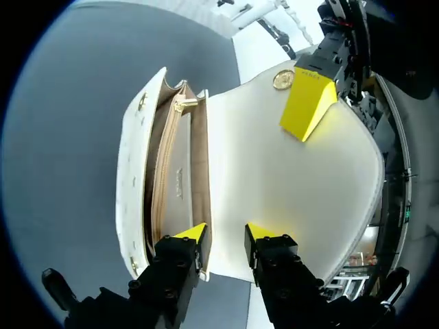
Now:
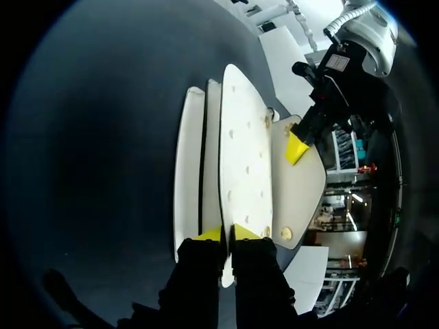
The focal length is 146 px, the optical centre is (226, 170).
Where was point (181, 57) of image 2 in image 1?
[123, 89]
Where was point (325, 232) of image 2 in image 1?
hidden
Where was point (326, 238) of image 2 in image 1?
hidden
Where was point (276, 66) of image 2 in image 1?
[244, 64]
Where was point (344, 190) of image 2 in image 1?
hidden
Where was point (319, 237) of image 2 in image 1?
hidden
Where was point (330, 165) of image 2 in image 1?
hidden
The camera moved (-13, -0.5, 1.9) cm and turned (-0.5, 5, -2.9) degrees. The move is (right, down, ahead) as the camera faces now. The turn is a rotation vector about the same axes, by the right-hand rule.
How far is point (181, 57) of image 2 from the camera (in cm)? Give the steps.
Same point in image 1: (123, 89)
Lens distortion: too large to triangulate
Depth ≈ 14.1 cm
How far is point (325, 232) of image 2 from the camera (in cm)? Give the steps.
Same point in image 1: hidden, so can't triangulate
Depth ≈ 258.1 cm
